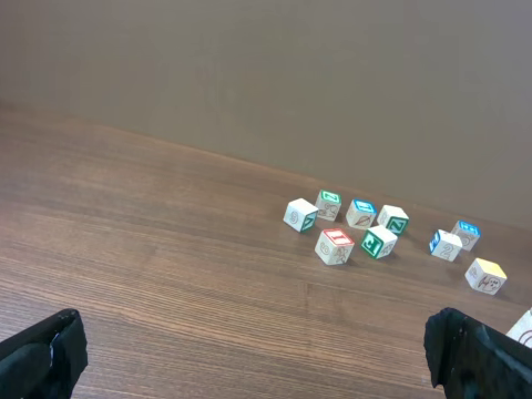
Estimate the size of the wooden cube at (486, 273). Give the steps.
Physical span ≈ 4.1 cm
Endpoints: (476, 289), (494, 263)
Span in pixels = √((494 - 476)² + (289 - 263)²) = 32 px
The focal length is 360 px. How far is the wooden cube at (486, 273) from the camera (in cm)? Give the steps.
Depth = focal length · physical span / span in pixels = 360 · 4.1 / 32 = 46.1 cm
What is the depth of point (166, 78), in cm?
56.7
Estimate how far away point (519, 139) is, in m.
0.585
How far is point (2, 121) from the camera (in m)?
0.528
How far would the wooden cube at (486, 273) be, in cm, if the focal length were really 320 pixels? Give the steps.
Depth = focal length · physical span / span in pixels = 320 · 4.1 / 32 = 41.0 cm
